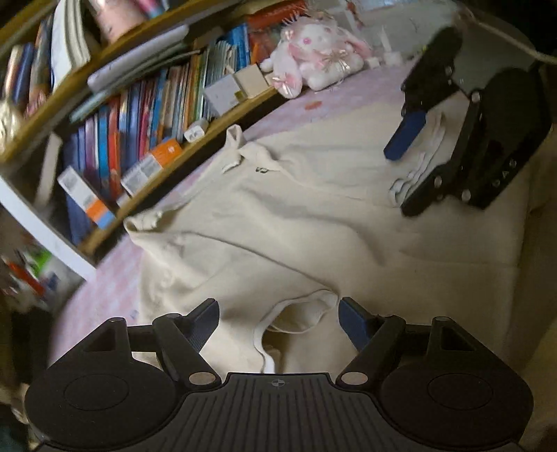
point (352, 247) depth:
8.7 inches.
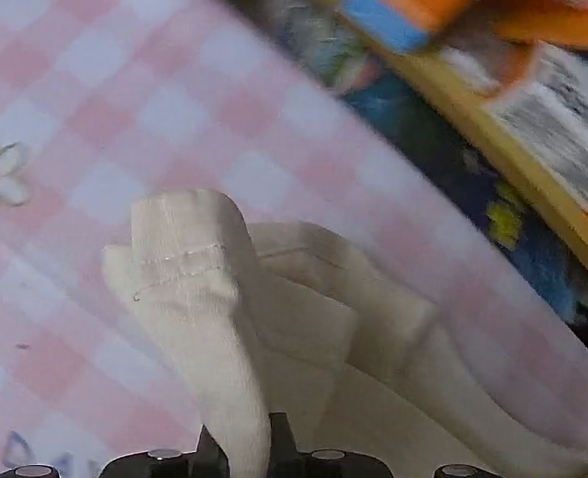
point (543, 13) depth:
11.6 inches.
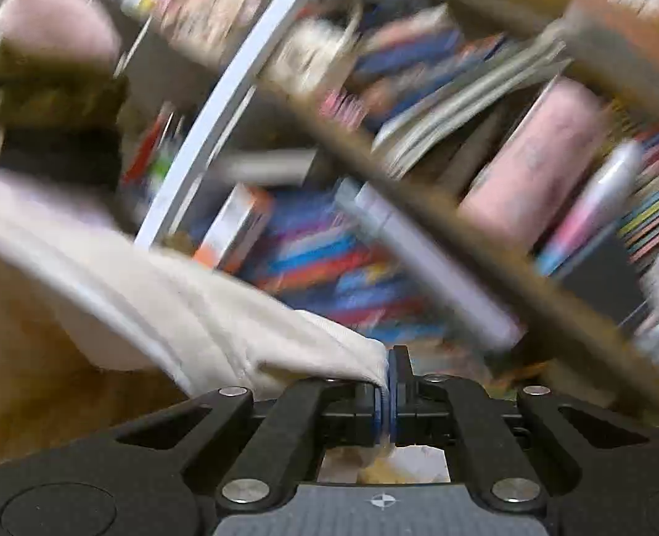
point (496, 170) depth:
16.0 inches.
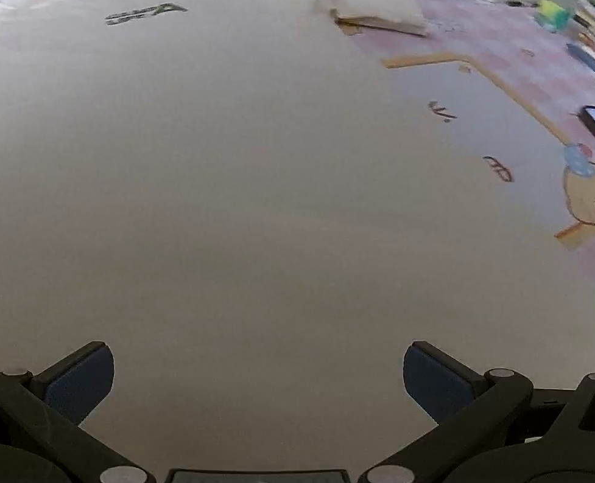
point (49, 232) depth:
8.2 inches.
